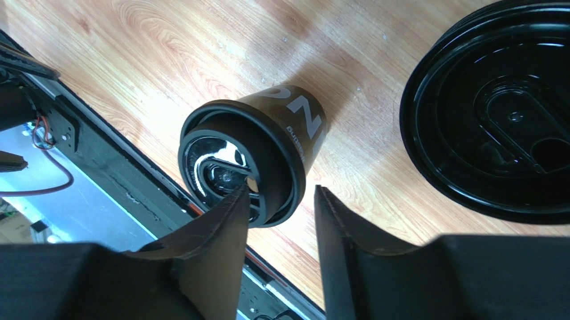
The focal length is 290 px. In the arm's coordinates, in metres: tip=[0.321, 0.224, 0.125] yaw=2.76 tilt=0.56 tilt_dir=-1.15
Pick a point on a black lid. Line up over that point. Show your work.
Black lid: pixel (486, 110)
Going straight down, the gripper lands at: (293, 175)
Error right in the image ≈ 0.085 m
Error up in the image ≈ 0.043 m
Image right, in the arm's axes = (cos(yaw), sin(yaw)) = (cos(2.76), sin(2.76)) = (-0.928, 0.372)
Image up, in the arm's axes = (-sin(yaw), cos(yaw)) = (-0.372, -0.928)
Move = error right × image right + error up × image up = 0.085 × (-0.928, 0.372) + 0.043 × (-0.372, -0.928) = (-0.095, -0.008) m
Goal = tip + move = (0.321, 0.224) + (-0.095, -0.008) = (0.226, 0.216) m
Distance to move = √((-0.095)² + (-0.008)²) = 0.095 m
Already lined up (within 0.02 m)? 0.095 ≥ 0.02, so no
